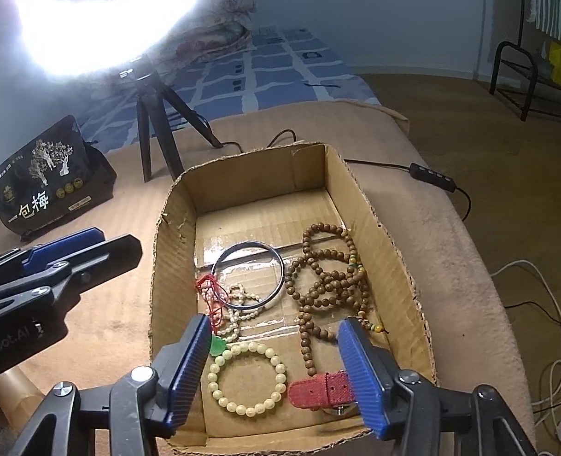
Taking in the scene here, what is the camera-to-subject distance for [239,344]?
217 mm

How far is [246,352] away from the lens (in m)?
0.211

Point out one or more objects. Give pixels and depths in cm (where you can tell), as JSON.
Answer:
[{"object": "shallow cardboard box", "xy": [389, 243], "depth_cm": 19.7}, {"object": "cream bead bracelet", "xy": [249, 379]}, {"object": "metal bangle", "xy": [248, 276]}, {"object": "black printed bag", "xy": [44, 184], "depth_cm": 34.1}, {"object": "black tripod", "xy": [159, 128], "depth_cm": 31.3}, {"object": "red strap", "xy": [320, 388], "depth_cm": 14.0}]

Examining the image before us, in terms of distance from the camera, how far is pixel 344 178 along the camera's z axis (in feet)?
0.856

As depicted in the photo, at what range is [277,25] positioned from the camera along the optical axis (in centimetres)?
121.8

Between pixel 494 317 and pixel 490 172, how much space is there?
87.6 centimetres

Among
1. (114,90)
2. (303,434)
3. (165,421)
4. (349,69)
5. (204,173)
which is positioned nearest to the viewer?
(165,421)

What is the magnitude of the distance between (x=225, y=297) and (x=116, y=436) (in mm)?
204

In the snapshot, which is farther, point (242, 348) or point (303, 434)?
point (242, 348)

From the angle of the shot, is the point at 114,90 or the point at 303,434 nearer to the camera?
the point at 303,434

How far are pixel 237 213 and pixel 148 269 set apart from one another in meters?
0.120

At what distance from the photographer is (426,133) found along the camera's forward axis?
3.263ft

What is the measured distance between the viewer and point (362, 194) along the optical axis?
231 mm

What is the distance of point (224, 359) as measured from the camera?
20.5 cm

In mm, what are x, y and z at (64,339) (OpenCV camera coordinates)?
(-251, 125, 240)

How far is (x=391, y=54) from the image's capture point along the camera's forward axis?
4.449ft

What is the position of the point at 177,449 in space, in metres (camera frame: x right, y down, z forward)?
(-0.058, 0.125, 0.117)

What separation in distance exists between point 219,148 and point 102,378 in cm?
36.5
